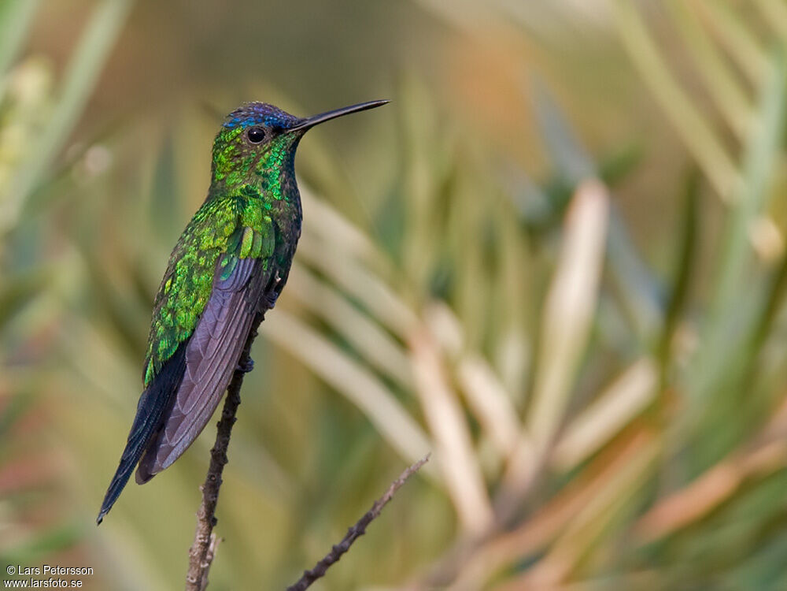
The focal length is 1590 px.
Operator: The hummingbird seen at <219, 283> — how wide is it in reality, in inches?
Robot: Approximately 0.8 in.
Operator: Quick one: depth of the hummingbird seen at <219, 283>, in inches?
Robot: Approximately 11.6 in.
